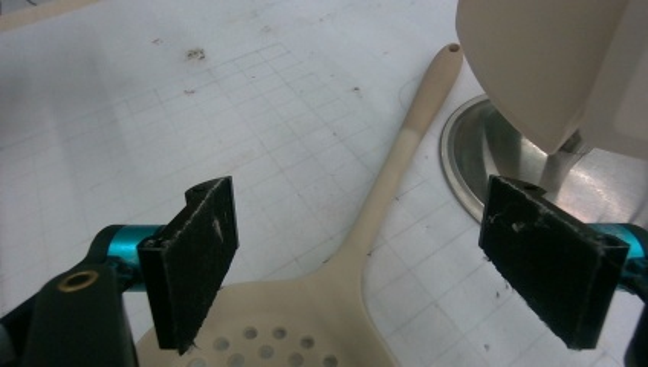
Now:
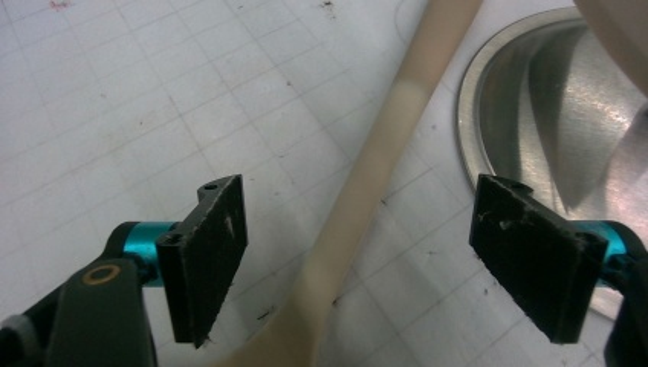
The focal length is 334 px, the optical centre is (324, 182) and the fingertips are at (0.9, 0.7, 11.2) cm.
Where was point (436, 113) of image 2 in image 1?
[427, 149]
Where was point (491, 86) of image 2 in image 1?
[460, 133]
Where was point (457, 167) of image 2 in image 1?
[442, 179]
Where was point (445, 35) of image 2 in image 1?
[429, 104]
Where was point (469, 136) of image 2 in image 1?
[449, 161]
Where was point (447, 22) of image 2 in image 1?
[429, 96]
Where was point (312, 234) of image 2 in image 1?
[352, 217]
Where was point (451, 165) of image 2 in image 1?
[438, 178]
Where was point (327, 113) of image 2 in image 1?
[359, 150]
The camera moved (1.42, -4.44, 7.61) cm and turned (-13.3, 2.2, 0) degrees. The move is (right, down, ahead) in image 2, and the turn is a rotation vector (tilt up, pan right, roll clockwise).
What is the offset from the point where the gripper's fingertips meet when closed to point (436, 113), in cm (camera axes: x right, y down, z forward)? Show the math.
In image 1: (427, 149)
Lens distortion: small
With the camera's turn undone = (427, 149) rotated by (13.3, -2.2, 0) degrees = (418, 68)
Parallax in y = 68 - 113 = -45 px
Pixels from centre = 68 - 182 = -114 px
Depth = (focal length * move down - pixels from centre * move ahead) / parallax = (334 * (-4.44) - (-114) * 7.61) / (-45) = (-1482.96 - (-867.54)) / (-45) = -615.42 / (-45) = 13.7 cm
Right of the camera = (x - centre x) * depth / focal length = (436 - 324) * 13.7 / 334 = 4.6 cm
Down from the camera = (y - centre y) * depth / focal length = (113 - 182) * 13.7 / 334 = -2.8 cm
Offset = (right, down, depth) - fingertips = (4.6, -2.8, 13.7) - (0.9, 0.7, 11.2) = (3.7, -3.5, 2.5) cm
Between the fingers? no
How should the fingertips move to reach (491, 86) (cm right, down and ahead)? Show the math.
In image 1: (460, 133)
Lens distortion: small
With the camera's turn undone = (460, 133) rotated by (13.3, -2.2, 0) degrees = (453, 51)
Parallax in x = 453 - 491 = -38 px
Pixels from centre = 453 - 324 = 129 px
Depth = (focal length * move right - pixels from centre * move ahead) / parallax = (334 * 1.42 - 129 * 7.61) / (-38) = (474.28 - 981.69) / (-38) = -507.41 / (-38) = 13.4 cm
Right of the camera = (x - centre x) * depth / focal length = (491 - 324) * 13.4 / 334 = 6.7 cm
Down from the camera = (y - centre y) * depth / focal length = (86 - 182) * 13.4 / 334 = -3.9 cm
Offset = (right, down, depth) - fingertips = (6.7, -3.9, 13.4) - (0.9, 0.7, 11.2) = (5.8, -4.6, 2.2) cm
Between the fingers? no
